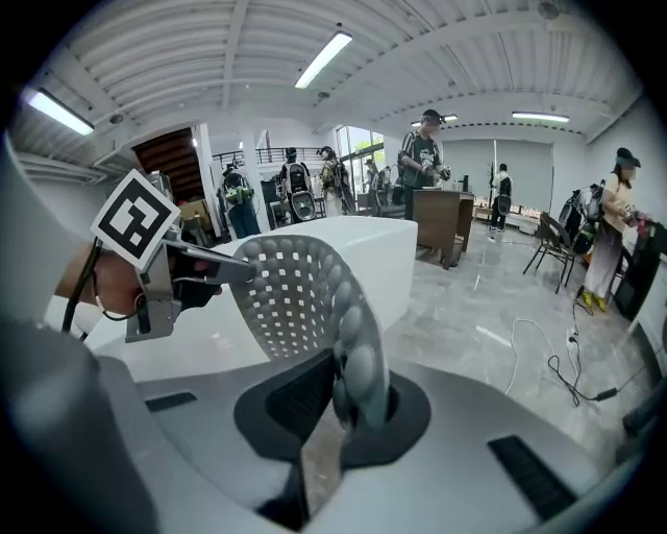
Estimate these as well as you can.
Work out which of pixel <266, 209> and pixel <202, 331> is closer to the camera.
pixel <202, 331>
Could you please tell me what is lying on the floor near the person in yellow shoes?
Some cables are lying on the floor near that person.
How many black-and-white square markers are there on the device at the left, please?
There is one black-and-white square marker on it.
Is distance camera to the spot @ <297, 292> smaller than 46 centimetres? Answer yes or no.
yes
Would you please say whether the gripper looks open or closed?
It looks closed, on a grey perforated item.
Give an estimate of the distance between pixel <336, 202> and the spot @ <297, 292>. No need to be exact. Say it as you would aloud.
two hundred fifty-four centimetres
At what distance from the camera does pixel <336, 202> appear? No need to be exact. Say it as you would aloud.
two hundred forty-seven centimetres
